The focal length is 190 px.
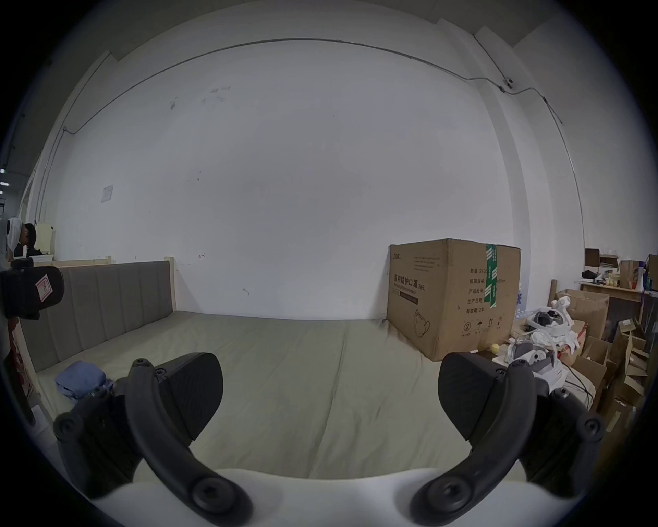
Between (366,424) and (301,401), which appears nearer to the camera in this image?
(366,424)

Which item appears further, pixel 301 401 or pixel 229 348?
pixel 229 348

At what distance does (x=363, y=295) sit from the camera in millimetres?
1244

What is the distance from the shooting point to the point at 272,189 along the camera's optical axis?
3.826ft

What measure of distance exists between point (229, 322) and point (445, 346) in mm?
1121

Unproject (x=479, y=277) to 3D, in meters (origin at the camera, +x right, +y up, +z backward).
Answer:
(0.624, -0.056, -0.650)

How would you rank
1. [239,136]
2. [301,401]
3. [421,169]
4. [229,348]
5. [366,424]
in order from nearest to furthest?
1. [366,424]
2. [301,401]
3. [229,348]
4. [239,136]
5. [421,169]

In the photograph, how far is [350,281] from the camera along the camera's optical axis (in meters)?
1.233

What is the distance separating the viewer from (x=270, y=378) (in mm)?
550

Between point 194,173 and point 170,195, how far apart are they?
25.8cm

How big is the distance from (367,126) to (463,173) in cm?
89.6

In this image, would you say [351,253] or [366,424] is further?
[351,253]

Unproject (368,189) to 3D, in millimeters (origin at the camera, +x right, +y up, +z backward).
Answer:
(263, 492, -1221)

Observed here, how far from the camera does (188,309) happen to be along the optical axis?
1.137m

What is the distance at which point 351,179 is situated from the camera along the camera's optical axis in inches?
47.55

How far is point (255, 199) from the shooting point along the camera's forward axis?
1.159m

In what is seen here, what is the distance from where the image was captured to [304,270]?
1205 mm

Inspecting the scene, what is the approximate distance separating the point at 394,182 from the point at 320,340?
111.2 cm

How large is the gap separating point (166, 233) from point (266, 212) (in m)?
0.815

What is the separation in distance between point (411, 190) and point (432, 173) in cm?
26.5

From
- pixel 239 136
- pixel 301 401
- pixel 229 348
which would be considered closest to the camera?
pixel 301 401

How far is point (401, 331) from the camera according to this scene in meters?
1.002

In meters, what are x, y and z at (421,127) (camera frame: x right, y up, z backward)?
(0.766, 1.130, -1.233)
